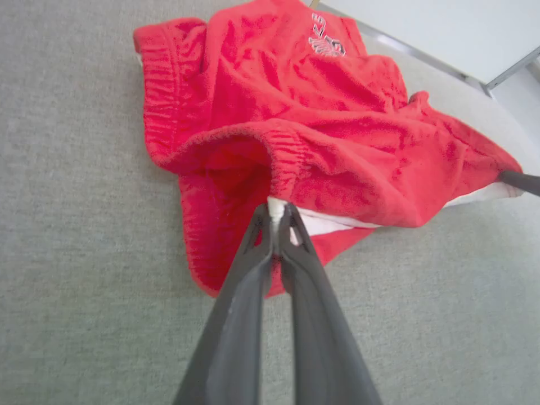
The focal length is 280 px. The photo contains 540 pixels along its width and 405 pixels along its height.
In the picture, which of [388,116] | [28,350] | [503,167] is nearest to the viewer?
[28,350]

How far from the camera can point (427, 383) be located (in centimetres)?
19.5

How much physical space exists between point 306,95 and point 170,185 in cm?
13.3

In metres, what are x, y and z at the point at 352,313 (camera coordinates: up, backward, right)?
(-0.072, -0.184, 0.054)

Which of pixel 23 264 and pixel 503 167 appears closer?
pixel 23 264

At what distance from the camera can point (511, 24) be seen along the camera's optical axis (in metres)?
1.068

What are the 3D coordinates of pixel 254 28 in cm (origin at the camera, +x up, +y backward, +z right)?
(14.1, -21.6, -1.3)

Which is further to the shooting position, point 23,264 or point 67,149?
point 67,149

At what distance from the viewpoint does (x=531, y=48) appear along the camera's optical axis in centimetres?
118.4

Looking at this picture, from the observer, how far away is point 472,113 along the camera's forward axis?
1.368ft

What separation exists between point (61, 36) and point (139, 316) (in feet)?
0.563

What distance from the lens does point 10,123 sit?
131 mm

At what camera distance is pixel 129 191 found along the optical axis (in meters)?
0.145

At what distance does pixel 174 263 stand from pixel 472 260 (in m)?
0.272

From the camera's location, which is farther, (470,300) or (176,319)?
(470,300)

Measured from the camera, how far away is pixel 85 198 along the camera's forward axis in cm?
13.5

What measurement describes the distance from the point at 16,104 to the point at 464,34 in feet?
4.909

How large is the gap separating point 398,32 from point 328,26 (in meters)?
1.045

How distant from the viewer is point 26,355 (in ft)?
0.354

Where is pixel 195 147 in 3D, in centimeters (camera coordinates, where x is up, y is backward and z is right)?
(2.8, -13.7, -3.8)

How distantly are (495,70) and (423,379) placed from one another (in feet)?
5.491

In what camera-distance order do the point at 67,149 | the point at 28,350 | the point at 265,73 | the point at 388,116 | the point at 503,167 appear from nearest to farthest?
the point at 28,350, the point at 67,149, the point at 265,73, the point at 388,116, the point at 503,167

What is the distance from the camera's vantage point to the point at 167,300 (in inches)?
5.41
